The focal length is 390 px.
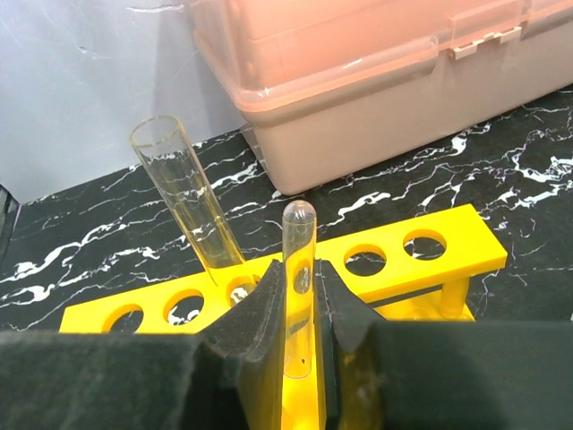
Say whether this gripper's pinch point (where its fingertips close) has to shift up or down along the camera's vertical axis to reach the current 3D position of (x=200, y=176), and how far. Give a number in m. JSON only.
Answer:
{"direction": "up", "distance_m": 0.033}

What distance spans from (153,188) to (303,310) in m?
0.341

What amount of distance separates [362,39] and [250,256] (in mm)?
196

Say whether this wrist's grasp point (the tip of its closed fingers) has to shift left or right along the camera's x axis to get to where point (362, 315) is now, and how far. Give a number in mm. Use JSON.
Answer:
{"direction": "right", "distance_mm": 17}

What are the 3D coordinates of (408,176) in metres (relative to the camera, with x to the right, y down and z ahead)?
(0.119, -0.038, 0.373)

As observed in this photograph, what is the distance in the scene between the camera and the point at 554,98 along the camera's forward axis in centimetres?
41.7

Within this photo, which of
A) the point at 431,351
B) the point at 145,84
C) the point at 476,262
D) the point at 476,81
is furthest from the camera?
the point at 145,84

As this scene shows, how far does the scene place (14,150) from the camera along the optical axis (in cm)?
48.6

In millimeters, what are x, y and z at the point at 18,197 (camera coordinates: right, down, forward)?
(-349, -23, 521)

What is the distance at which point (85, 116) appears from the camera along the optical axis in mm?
486

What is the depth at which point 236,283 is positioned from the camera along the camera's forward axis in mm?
195

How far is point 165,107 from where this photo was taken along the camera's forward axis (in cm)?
50.6

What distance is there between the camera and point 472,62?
0.334 m

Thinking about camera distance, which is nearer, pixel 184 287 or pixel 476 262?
pixel 476 262

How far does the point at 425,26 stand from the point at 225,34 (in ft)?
0.512

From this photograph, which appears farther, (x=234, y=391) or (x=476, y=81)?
(x=476, y=81)

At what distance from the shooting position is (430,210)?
33.5 centimetres

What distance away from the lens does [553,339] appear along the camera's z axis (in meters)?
0.032

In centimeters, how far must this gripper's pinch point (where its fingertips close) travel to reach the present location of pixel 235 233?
21.8

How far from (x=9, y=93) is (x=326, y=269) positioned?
1.572 feet

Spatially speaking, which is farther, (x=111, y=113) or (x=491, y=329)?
(x=111, y=113)

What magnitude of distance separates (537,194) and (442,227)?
184mm

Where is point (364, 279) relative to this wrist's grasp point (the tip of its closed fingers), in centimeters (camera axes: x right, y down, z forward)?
(3.8, 1.2, 3.9)

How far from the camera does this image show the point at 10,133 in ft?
1.554

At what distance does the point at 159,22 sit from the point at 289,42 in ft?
0.789

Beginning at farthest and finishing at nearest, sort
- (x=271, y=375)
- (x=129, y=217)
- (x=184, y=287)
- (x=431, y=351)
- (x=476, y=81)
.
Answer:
(x=129, y=217)
(x=476, y=81)
(x=184, y=287)
(x=271, y=375)
(x=431, y=351)

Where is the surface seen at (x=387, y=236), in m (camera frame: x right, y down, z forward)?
(0.054, 0.012, 0.203)
